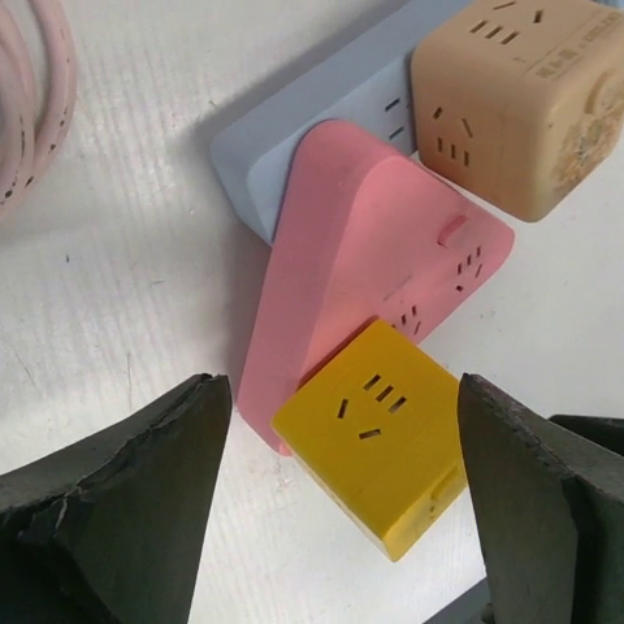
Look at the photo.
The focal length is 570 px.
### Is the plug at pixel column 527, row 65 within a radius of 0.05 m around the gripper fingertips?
no

